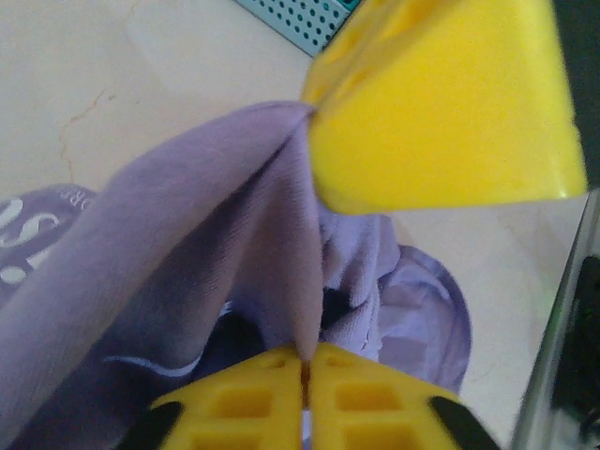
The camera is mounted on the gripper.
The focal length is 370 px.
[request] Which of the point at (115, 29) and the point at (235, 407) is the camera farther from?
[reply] point at (115, 29)
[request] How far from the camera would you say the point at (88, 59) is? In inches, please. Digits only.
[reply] 14.9
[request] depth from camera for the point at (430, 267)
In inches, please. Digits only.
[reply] 13.2
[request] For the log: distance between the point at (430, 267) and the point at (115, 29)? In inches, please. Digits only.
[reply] 16.7
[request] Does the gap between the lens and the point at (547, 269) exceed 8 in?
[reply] Yes.
